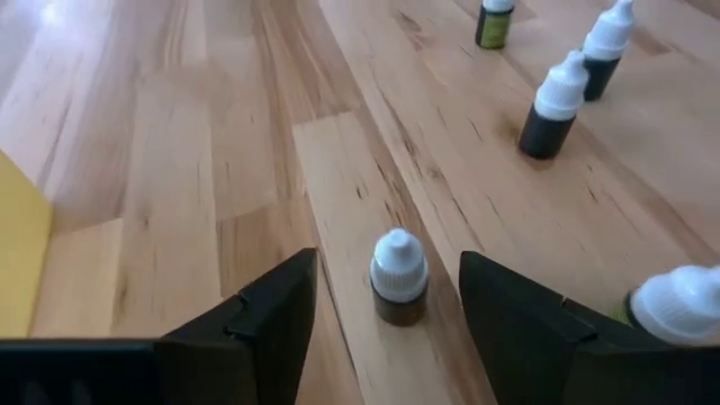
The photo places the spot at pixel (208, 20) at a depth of 28 cm.
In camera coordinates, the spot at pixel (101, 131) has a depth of 21 cm.
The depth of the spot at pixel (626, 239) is 14 cm.
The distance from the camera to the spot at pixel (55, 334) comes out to 14 cm.
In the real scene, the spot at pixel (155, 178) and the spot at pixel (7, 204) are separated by 6 cm, point to point.
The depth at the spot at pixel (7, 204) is 15 cm.
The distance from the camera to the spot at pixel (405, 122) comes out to 19 cm.
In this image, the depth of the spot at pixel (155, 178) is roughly 18 cm.
